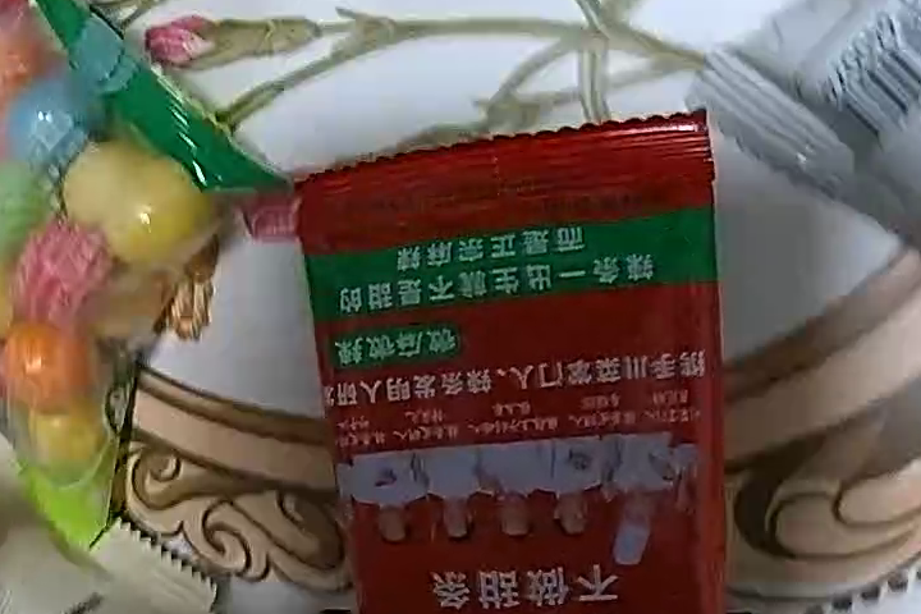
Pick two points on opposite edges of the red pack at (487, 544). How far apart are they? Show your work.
Actual size ~ 4.8 cm
Edges: (353, 557), (722, 523)
Size in pixels = sqrt((722 - 353)**2 + (557 - 523)**2) = 371 px
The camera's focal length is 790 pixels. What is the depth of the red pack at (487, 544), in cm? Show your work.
Depth = focal length * actual size / size in pixels = 790 * 4.8 / 371 = 10.2 cm
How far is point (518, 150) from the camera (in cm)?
9.0
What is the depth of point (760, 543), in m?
0.103
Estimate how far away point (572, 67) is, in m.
0.093
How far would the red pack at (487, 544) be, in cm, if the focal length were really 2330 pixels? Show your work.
Depth = focal length * actual size / size in pixels = 2330 * 4.8 / 371 = 30.1 cm
